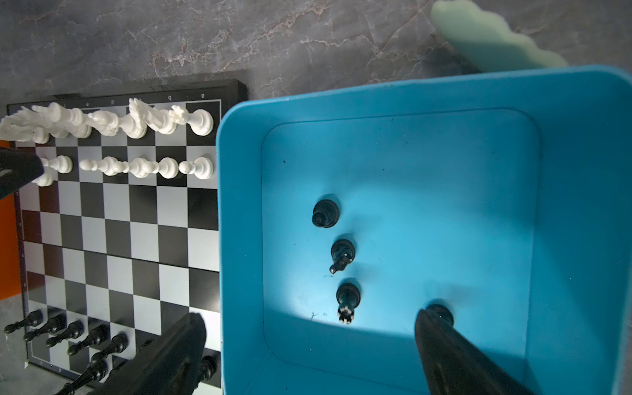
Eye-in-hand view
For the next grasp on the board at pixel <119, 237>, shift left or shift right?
left
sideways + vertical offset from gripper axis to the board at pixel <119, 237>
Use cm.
17.3 cm to the left / 3.7 cm down
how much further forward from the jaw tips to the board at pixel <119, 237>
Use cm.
approx. 10.7 cm
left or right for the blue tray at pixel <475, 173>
right
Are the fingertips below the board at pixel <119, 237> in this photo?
yes
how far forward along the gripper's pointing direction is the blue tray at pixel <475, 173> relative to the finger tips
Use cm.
approx. 6.8 cm
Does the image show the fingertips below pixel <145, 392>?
no
